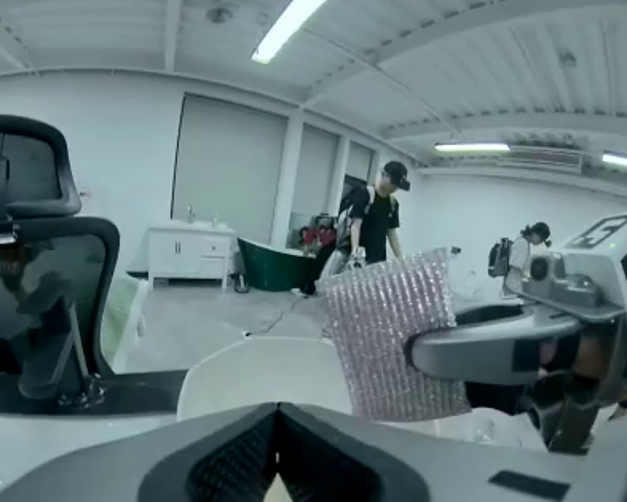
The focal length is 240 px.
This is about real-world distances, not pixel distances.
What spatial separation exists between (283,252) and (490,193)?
3805 mm

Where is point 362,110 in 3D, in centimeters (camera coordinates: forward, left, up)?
(360.8, -81.3, 221.0)

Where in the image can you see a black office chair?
[8,262]

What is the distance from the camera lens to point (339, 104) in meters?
3.502

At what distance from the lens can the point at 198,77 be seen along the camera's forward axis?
2505mm

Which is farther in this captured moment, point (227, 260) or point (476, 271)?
point (476, 271)

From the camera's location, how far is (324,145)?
3.977 m

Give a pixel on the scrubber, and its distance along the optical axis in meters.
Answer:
(396, 337), 0.148 meters

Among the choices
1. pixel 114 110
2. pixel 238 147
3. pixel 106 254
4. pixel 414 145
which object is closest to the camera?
pixel 106 254

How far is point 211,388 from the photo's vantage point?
25.9 cm

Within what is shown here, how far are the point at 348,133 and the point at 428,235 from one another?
257.4 cm

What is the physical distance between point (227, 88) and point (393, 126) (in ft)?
8.995

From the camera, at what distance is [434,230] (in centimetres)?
480.0

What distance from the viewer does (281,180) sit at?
12.050 feet

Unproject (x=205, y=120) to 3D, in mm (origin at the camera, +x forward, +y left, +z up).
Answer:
(2905, 1404, 1829)

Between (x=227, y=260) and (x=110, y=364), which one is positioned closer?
(x=110, y=364)

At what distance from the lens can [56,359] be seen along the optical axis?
15.3cm

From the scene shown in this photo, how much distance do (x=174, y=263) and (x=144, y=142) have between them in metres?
1.629

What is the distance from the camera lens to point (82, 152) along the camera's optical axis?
2056 millimetres
